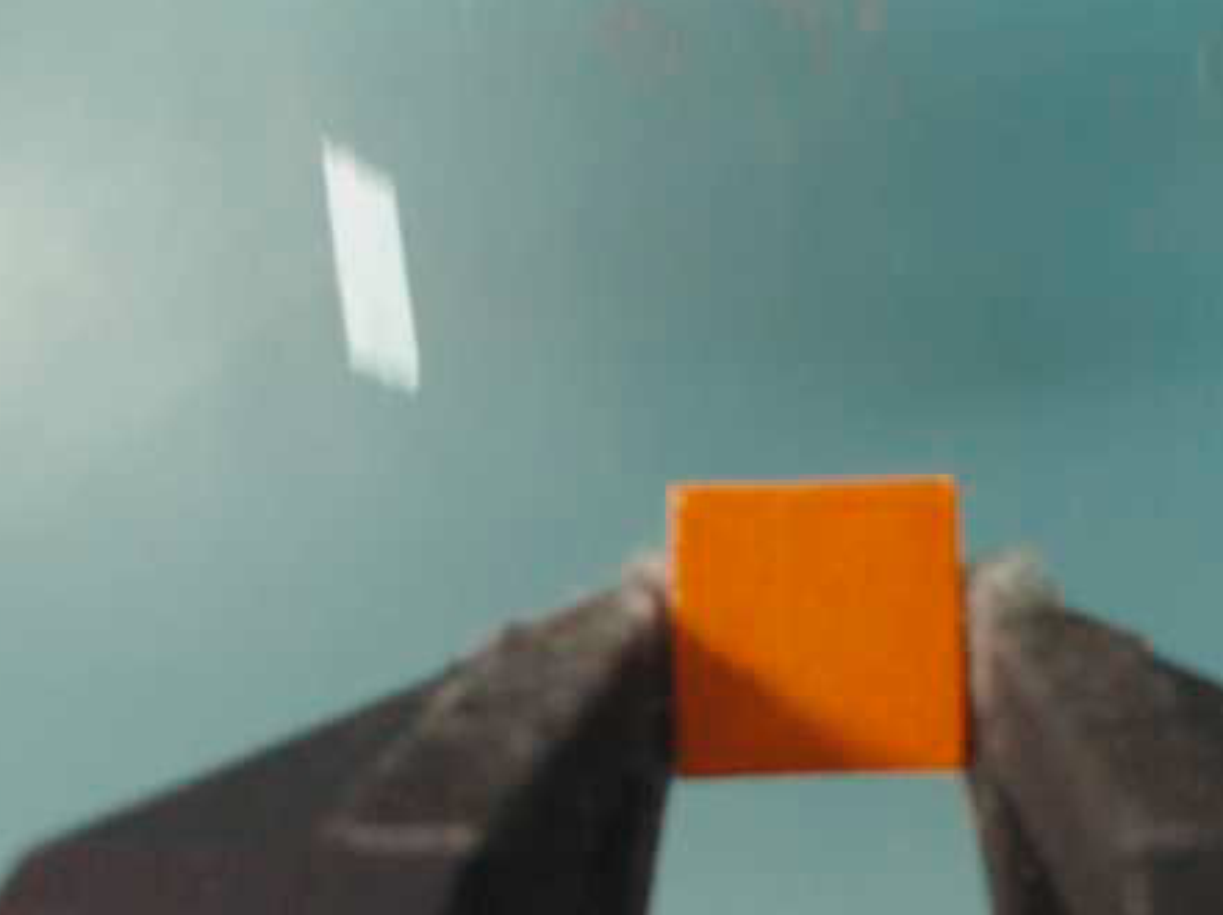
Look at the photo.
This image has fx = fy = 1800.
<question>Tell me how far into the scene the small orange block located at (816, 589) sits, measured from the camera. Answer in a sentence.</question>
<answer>The camera is 146 mm from the small orange block located at (816, 589).</answer>
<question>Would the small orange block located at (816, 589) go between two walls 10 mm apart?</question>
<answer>no</answer>
